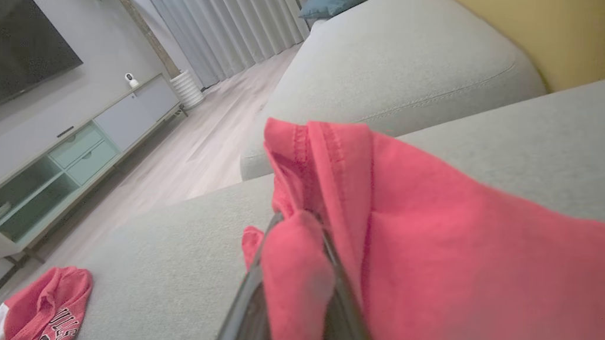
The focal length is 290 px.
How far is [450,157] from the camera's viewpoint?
264 mm

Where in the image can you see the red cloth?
[445, 244]

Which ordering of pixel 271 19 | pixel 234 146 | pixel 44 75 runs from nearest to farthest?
1. pixel 234 146
2. pixel 44 75
3. pixel 271 19

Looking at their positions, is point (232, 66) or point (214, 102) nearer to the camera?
point (214, 102)

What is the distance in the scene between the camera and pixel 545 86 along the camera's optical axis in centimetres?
46.0

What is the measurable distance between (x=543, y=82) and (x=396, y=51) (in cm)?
25.8

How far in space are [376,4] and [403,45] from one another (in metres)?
0.634

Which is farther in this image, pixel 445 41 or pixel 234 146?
pixel 234 146

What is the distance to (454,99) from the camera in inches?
17.98

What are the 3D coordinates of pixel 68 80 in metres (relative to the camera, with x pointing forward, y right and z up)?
(2.417, -1.984, 0.763)

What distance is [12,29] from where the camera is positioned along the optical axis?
205.7cm

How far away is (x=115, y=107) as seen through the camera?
2.348 meters

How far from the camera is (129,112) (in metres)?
2.460

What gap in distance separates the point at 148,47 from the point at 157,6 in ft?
2.174

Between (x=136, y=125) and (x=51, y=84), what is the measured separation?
2.288 feet

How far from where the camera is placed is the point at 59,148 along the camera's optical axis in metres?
1.899

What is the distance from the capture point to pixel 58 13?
2.493 meters

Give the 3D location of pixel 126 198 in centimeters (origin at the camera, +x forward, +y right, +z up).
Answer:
(187.6, -117.4, -18.9)
